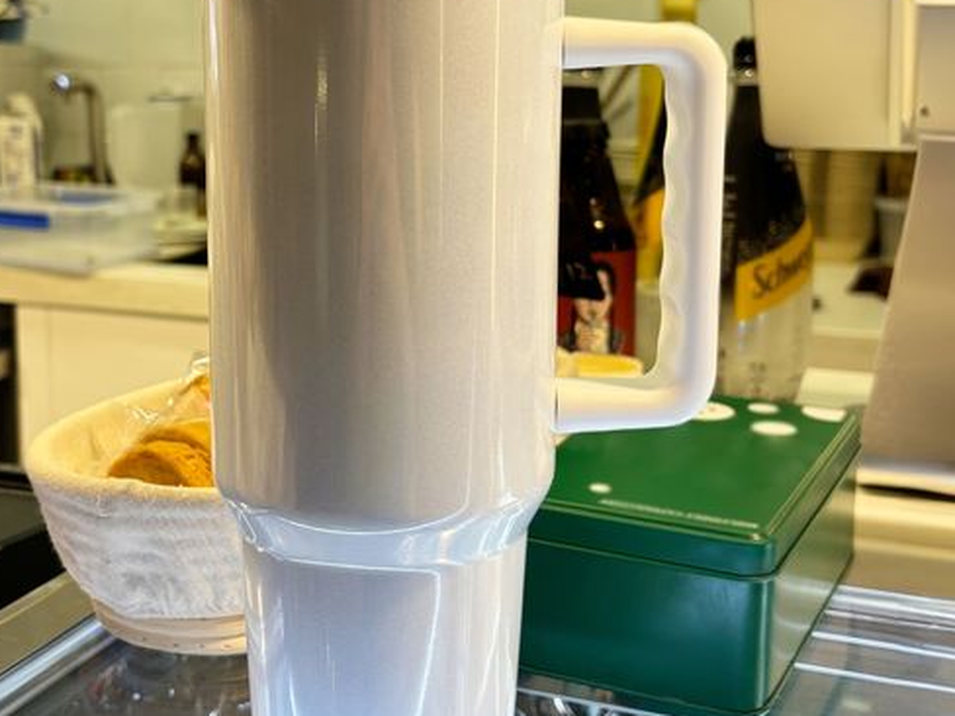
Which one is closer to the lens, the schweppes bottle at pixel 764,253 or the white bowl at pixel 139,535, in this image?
The white bowl.
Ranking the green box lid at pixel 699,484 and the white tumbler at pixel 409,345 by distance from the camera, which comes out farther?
The green box lid.
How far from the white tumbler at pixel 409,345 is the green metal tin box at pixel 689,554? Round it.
17 cm.
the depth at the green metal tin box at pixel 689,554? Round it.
79 cm.
